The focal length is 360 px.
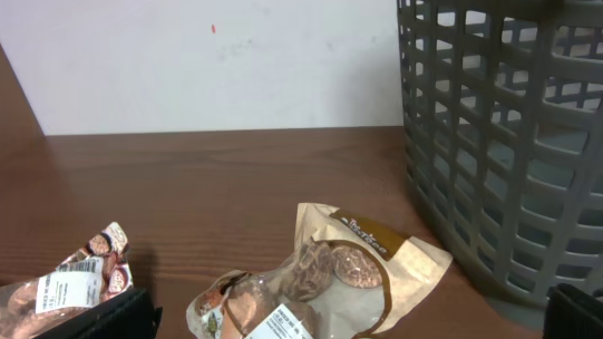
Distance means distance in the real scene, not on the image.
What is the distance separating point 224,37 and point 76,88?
283 millimetres

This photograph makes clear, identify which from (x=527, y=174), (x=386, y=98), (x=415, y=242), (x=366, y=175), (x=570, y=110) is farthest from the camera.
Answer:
(x=386, y=98)

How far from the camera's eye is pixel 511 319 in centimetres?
26.8

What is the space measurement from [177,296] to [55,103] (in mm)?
521

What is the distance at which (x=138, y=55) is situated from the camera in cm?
60.2

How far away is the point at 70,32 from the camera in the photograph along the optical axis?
1.960 feet

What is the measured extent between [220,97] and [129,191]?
0.716ft

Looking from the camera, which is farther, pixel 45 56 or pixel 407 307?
pixel 45 56

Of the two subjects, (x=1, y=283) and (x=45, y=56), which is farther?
(x=45, y=56)

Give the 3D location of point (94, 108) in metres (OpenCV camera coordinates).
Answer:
(-0.362, -0.106, 0.660)

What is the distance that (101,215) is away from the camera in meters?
0.45

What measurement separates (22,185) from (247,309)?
452 millimetres

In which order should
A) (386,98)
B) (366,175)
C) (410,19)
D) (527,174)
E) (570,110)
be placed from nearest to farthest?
(570,110) → (527,174) → (410,19) → (366,175) → (386,98)

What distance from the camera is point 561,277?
0.23m

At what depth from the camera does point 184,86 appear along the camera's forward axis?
0.62 m

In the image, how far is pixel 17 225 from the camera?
0.44 meters

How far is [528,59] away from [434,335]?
0.665 feet

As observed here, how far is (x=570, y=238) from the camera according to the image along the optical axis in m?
0.20

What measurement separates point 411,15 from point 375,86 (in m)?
0.31

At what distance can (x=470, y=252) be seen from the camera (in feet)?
0.95

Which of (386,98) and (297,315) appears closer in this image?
(297,315)

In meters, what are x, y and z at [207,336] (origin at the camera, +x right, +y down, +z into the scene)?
(-0.062, 0.112, 0.242)

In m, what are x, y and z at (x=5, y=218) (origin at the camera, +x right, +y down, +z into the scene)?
(-0.360, 0.060, 0.460)
